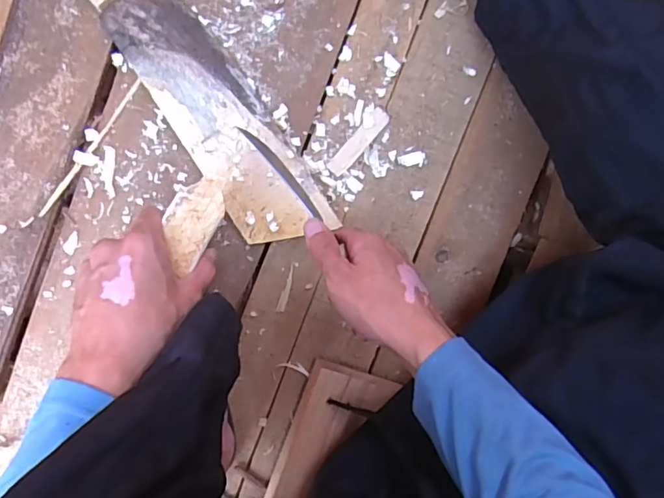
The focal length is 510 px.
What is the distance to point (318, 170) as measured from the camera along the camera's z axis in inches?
20.41

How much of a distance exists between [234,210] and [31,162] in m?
0.20

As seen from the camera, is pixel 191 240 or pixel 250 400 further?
pixel 250 400

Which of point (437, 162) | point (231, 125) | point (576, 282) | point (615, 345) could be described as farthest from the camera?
point (437, 162)

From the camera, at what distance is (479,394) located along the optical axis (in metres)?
0.33

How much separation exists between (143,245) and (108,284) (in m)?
0.04

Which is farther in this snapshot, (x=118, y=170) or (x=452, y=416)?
(x=118, y=170)

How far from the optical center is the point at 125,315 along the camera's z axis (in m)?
0.34

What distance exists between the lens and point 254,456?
1.790ft

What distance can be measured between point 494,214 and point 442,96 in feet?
0.45

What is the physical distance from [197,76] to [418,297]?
0.29 metres

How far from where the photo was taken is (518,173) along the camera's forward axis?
543 mm

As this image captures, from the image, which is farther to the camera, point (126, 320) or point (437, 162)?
point (437, 162)

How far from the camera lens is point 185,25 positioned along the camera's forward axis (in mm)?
478

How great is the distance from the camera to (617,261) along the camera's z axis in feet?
1.13

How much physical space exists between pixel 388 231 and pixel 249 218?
0.15 metres

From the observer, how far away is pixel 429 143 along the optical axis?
1.729ft

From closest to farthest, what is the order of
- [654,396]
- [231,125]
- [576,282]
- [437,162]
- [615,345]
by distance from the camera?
[654,396]
[615,345]
[576,282]
[231,125]
[437,162]

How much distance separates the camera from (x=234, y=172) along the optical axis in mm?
486

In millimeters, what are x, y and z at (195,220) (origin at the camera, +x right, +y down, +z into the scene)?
(-108, -23, 404)

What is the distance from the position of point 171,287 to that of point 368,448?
215 mm

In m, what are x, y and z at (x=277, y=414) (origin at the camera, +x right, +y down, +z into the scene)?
(-0.059, 0.177, 0.544)

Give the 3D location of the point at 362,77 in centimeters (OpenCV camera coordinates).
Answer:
(3.1, -17.4, 51.5)
